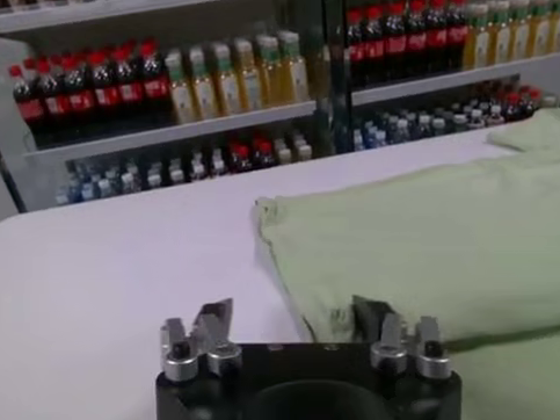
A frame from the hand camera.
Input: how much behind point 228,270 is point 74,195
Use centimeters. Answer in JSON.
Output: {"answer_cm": 88.1}
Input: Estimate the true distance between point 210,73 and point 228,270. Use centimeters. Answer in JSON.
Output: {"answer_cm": 97.0}
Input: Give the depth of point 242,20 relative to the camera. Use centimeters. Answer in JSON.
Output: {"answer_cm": 137.4}
